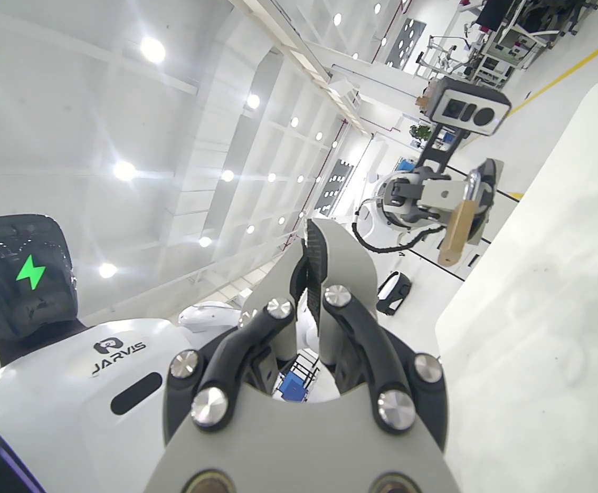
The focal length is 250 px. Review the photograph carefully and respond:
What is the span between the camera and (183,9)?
270.7 cm

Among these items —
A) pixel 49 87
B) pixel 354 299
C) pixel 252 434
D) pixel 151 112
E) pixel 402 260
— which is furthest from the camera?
pixel 402 260

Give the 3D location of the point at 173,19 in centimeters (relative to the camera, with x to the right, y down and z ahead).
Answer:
(-147.4, -267.1, 267.8)

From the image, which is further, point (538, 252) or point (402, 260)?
point (402, 260)

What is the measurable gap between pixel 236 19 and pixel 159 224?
10.615ft

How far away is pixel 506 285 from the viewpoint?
0.419 meters

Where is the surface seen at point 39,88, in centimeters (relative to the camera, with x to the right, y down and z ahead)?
(-243.4, -147.9, 204.1)

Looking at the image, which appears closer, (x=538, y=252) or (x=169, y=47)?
(x=538, y=252)

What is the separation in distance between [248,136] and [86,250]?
10.497ft

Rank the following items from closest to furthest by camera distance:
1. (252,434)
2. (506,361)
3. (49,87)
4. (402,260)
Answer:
1. (252,434)
2. (506,361)
3. (49,87)
4. (402,260)

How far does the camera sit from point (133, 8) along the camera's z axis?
228.2 cm

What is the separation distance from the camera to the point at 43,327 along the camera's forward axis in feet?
1.089

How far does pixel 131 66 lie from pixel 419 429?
3.756 metres

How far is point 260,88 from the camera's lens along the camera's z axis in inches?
170.07

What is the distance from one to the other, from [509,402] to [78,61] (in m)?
3.709

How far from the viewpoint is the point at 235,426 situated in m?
0.064

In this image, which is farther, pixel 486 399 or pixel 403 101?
pixel 403 101

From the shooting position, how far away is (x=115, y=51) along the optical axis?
7.819ft

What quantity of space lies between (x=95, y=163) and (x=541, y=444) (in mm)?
3916

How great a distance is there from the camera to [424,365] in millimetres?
81

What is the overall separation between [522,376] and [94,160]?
386.9 centimetres

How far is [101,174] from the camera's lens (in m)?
2.966

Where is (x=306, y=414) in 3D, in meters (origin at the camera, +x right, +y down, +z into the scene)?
(0.002, 0.043, 0.066)
